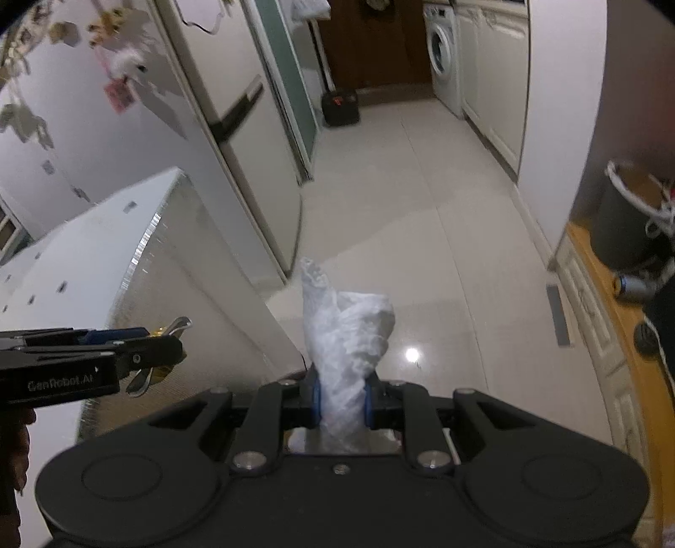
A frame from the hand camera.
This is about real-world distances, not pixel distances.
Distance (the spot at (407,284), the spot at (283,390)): 106.9 cm
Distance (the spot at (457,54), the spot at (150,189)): 190.2 cm
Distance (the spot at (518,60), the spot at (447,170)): 72.2 cm
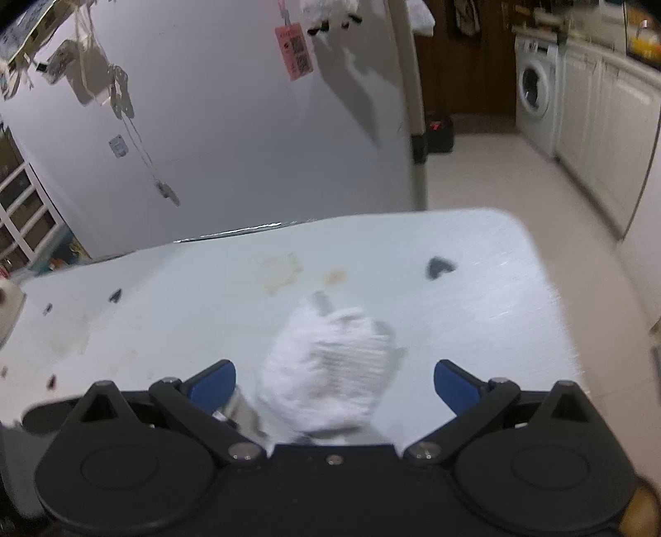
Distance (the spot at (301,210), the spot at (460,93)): 228.6 cm
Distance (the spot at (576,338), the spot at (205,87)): 132.5 cm
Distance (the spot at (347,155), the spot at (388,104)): 13.3 cm
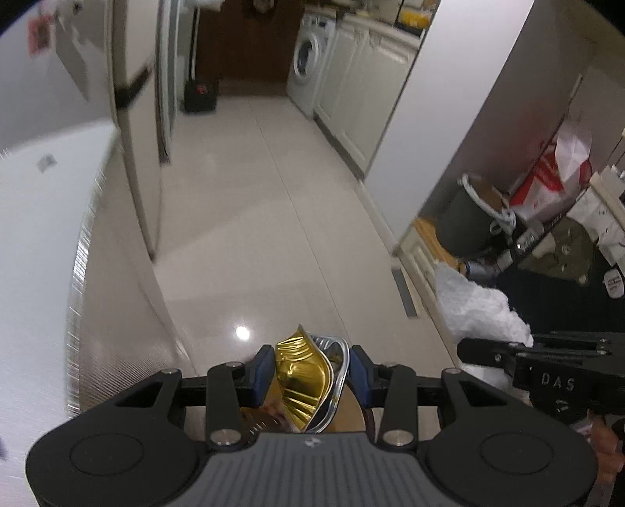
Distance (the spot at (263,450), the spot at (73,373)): 16.2 cm
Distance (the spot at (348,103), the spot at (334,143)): 31.8 cm
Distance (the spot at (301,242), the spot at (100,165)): 102.2 cm
